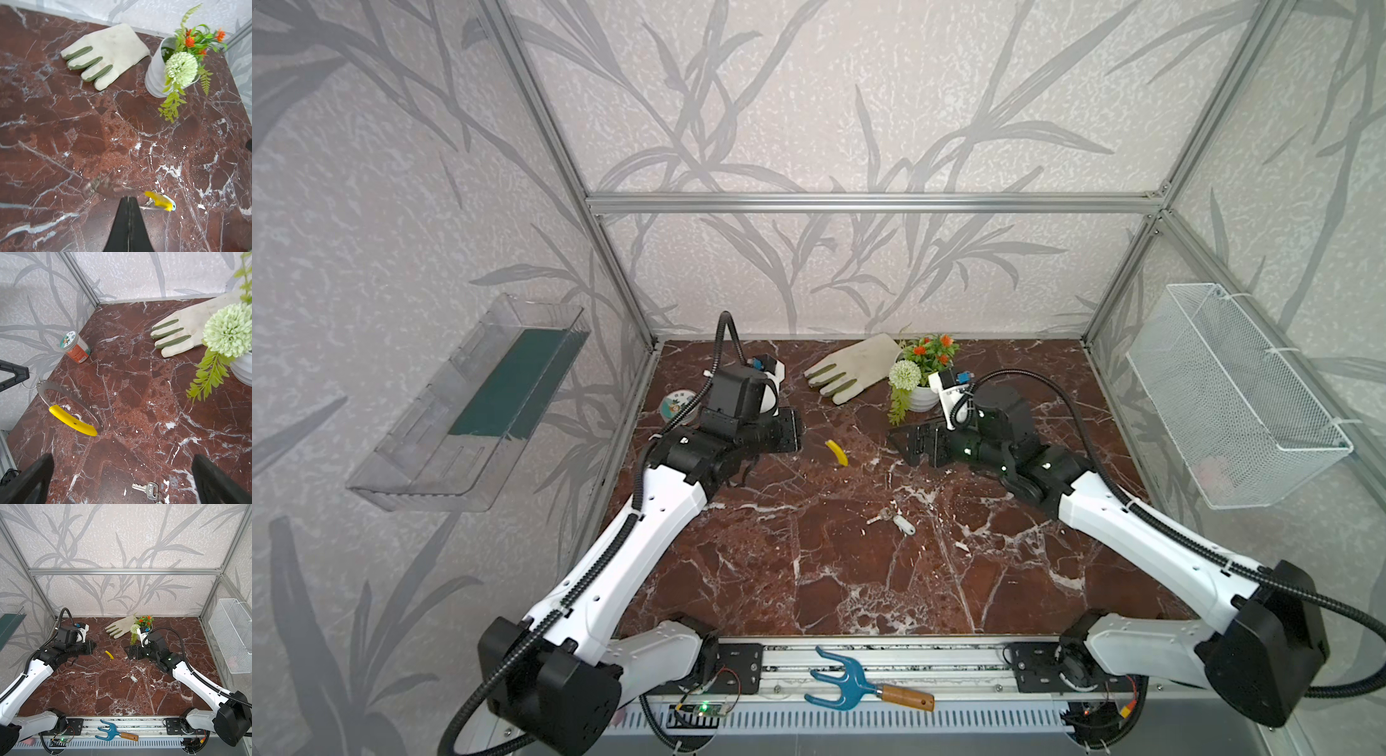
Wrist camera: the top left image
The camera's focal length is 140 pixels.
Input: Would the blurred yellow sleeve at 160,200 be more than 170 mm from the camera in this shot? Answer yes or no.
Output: Yes.
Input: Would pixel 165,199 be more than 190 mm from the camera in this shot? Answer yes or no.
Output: Yes.
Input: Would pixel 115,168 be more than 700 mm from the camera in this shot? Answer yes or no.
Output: No.
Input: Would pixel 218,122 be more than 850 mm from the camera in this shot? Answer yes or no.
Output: No.
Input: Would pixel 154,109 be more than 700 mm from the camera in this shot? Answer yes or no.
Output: No.
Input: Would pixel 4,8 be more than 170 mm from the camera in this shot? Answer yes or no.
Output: Yes.
